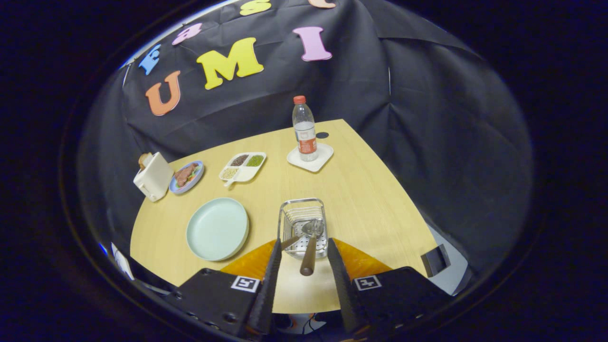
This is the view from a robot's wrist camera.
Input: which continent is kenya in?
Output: kenya is in africa.
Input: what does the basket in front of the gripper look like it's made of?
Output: it looks like it's made of metal wire.
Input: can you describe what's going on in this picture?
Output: a gripper reaches over a light wooden table set with plates, a divided dish, a bottle and a wire basket holding a utensil. behind the table hangs dark fabric decorated with big colorful letters. the view is round and curved, like it was shot through a fisheye lens.
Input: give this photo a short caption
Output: robot gripper over a tabletop food setup
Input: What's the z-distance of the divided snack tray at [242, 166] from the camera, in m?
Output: 0.518 m
